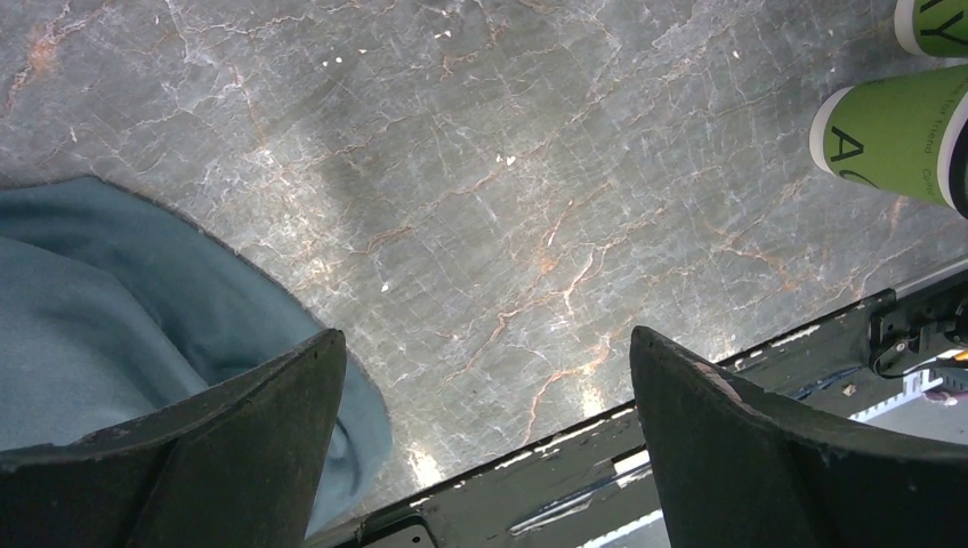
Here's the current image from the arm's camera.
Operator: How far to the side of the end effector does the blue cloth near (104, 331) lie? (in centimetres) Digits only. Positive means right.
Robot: -15.7
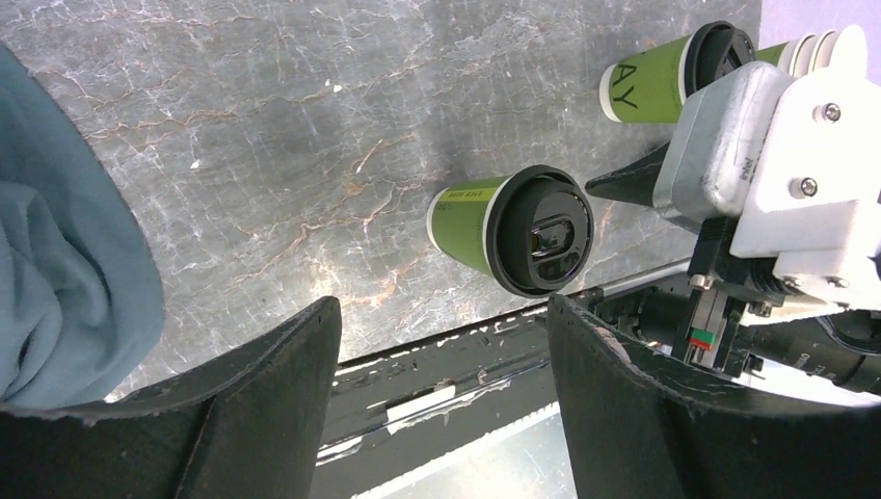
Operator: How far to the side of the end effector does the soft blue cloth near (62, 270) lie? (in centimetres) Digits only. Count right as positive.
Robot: -19.1
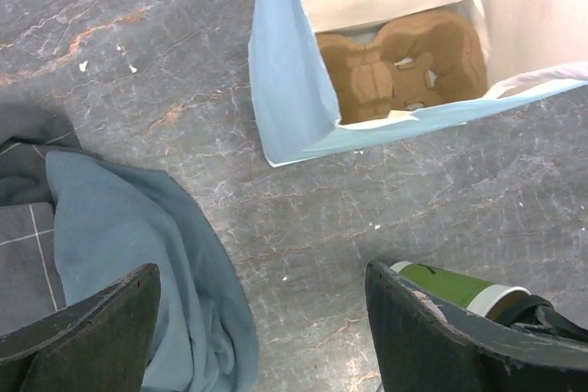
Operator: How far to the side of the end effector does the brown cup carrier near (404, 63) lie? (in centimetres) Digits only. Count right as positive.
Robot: 14.6
